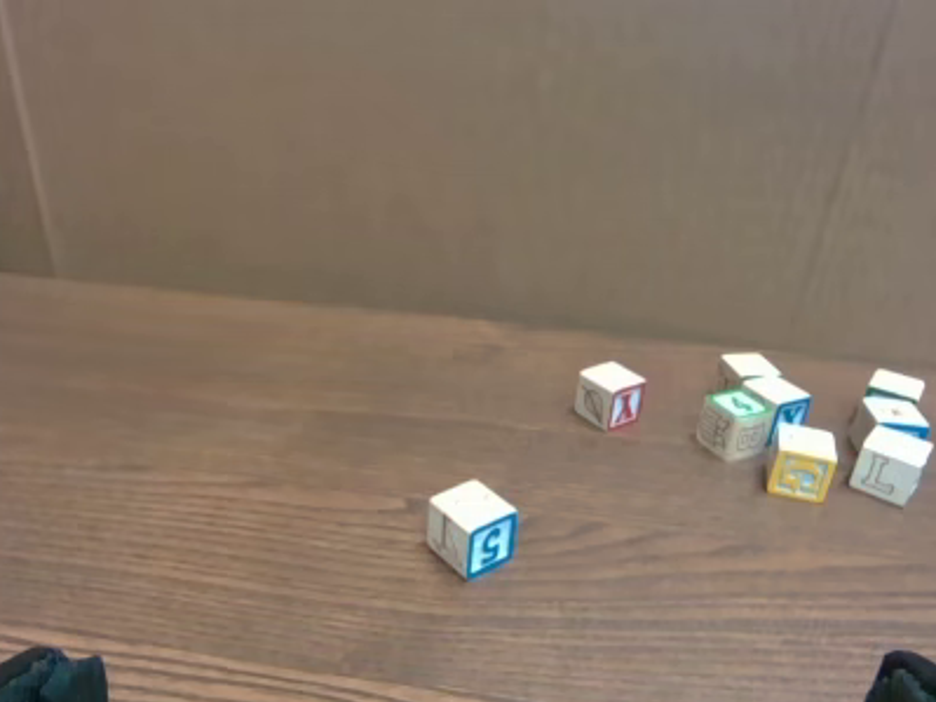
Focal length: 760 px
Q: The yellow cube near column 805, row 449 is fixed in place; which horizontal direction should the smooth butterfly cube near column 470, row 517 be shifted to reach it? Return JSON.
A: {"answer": "right"}
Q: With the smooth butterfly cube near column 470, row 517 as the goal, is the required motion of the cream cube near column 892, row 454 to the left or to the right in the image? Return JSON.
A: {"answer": "left"}
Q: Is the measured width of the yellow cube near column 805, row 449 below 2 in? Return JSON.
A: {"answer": true}
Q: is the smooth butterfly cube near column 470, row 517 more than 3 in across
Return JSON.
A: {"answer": false}
